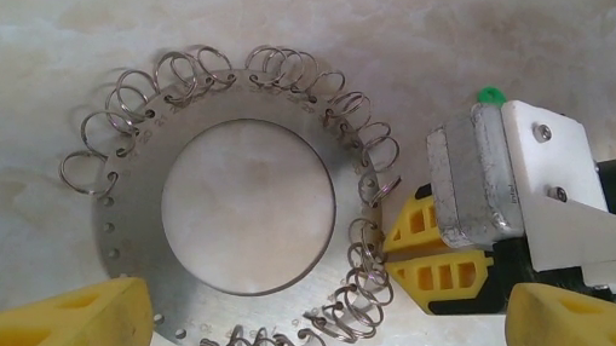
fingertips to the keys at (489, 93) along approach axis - 8.7 inches
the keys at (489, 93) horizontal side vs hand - right
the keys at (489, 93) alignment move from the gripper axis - 4.1 inches to the right; 1.7 inches down
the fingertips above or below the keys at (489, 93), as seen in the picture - below
